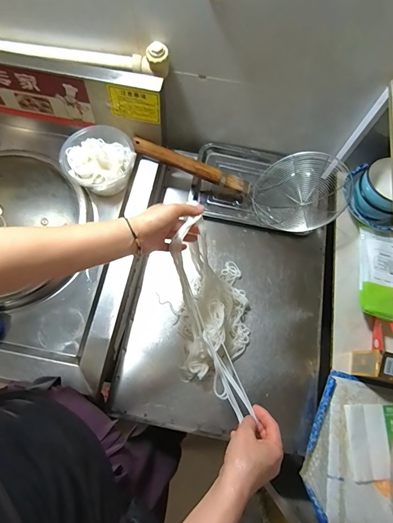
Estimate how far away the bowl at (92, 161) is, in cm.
65.8
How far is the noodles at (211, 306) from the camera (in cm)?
55.7
